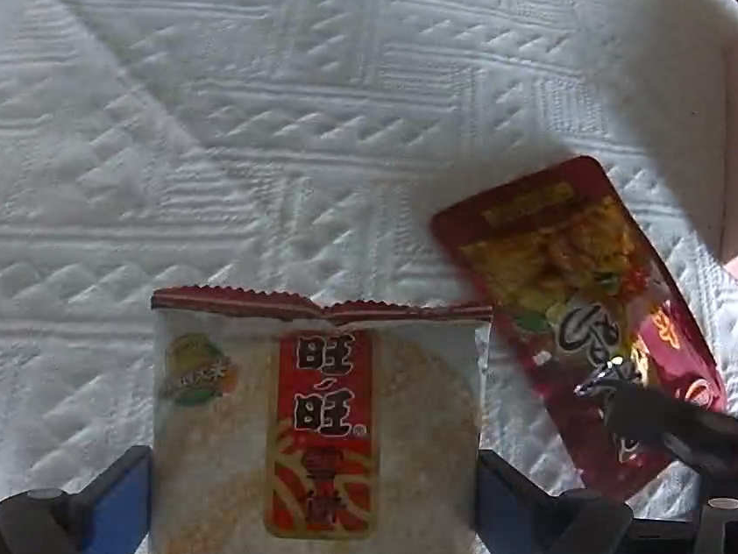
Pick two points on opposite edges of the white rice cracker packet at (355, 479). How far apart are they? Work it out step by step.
Real size ≈ 6.5 cm
Opposite edges: (154, 469), (474, 486)
Size in the image = √((474 - 154)² + (486 - 469)²) = 320 px
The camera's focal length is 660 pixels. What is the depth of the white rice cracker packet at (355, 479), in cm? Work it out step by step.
Depth = focal length · real size / size in the image = 660 · 6.5 / 320 = 13.4 cm
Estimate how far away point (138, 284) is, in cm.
20.5
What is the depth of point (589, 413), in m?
0.211
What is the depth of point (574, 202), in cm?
24.9
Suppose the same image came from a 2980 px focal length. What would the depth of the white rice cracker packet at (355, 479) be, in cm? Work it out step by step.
Depth = focal length · real size / size in the image = 2980 · 6.5 / 320 = 60.5 cm
